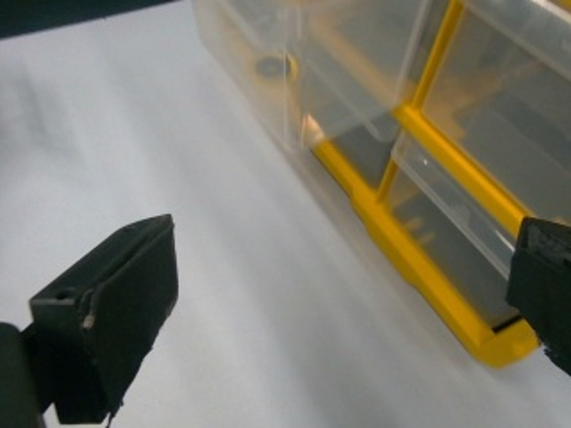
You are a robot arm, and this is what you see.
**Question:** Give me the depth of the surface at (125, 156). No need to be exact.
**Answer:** About 35 centimeters

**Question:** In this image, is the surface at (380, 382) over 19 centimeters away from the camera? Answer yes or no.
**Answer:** Yes

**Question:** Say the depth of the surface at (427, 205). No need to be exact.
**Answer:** About 24 centimeters

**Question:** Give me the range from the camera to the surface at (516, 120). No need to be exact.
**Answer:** About 16 centimeters

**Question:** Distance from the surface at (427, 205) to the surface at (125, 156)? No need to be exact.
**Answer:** About 26 centimeters

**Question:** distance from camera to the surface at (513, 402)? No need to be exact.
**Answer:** About 24 centimeters

